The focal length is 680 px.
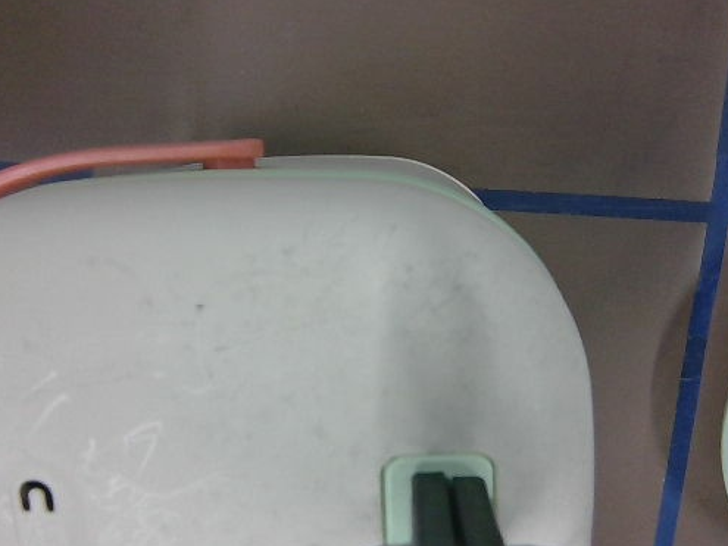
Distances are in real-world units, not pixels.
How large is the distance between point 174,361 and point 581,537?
0.107 meters

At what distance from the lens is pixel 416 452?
156 mm

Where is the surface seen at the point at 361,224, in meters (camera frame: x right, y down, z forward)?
(-0.001, -0.011, 0.151)

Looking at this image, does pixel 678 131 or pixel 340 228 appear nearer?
pixel 340 228

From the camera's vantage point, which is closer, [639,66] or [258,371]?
[258,371]

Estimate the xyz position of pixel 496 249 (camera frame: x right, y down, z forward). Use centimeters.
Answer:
(3.1, -0.6, 15.8)

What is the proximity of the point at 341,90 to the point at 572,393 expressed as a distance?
20.5 centimetres

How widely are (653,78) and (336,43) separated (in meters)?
0.148

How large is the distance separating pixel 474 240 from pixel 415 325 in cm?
2.4

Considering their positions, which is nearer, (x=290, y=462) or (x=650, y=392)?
(x=290, y=462)

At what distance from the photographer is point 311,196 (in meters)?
0.156

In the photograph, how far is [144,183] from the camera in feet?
0.550

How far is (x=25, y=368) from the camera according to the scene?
0.527ft

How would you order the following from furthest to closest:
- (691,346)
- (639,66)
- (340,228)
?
1. (691,346)
2. (639,66)
3. (340,228)

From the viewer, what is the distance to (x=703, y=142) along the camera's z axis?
0.310 meters

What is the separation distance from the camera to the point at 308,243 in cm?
15.1

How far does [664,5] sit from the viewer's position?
298mm

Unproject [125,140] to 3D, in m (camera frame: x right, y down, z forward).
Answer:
(-0.115, -0.064, 0.335)

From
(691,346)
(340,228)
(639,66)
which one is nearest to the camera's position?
(340,228)

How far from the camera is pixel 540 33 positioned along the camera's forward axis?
30.6cm

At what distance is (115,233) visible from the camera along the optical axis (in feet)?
0.516

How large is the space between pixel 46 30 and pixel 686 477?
0.388 metres

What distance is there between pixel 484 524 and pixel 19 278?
0.116m
